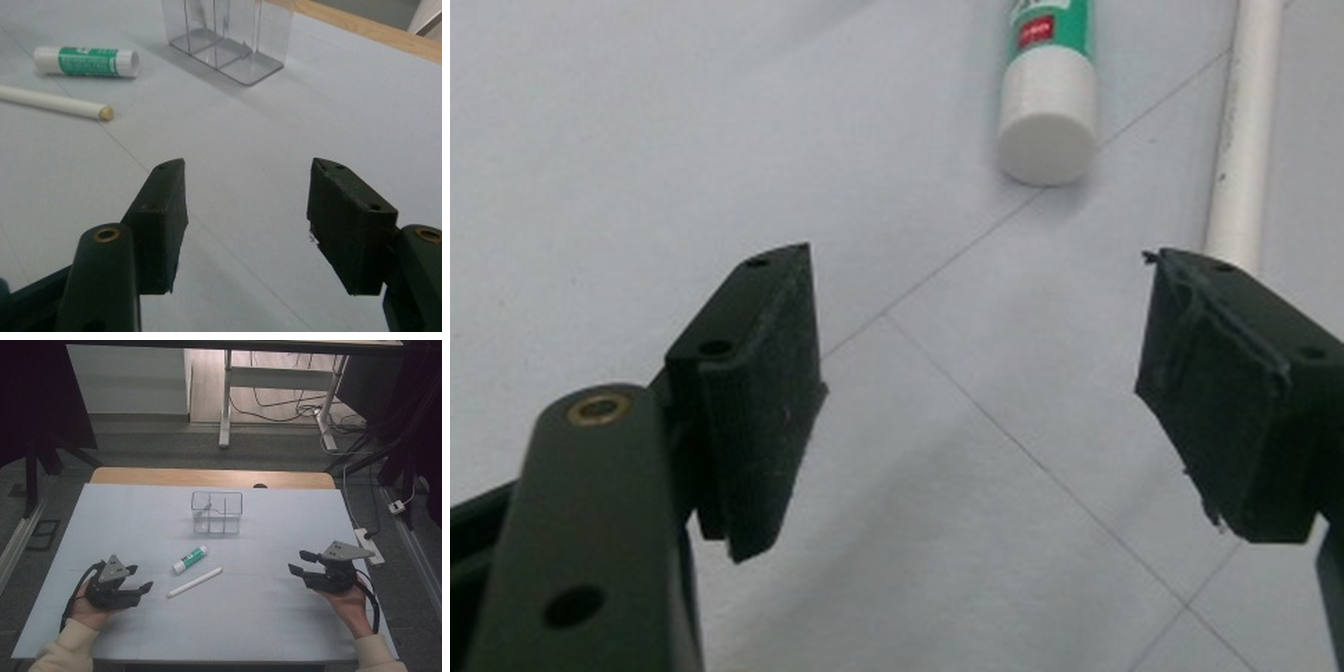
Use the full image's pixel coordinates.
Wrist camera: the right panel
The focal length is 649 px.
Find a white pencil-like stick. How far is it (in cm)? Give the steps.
Pixel: (1244, 136)
Endpoints: (1224, 132), (1271, 137)
Span in pixels = √((1271 − 1224)² + (137 − 132)²) = 47 px
True span ≈ 1.3 cm
Depth = focal length × true span ÷ span in pixels = 649 × 1.3 ÷ 47 = 18.0 cm
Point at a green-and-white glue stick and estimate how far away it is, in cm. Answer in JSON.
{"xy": [1047, 69], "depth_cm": 16.4}
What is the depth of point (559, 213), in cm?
17.8
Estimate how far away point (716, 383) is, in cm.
7.1
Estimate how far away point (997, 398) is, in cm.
14.7
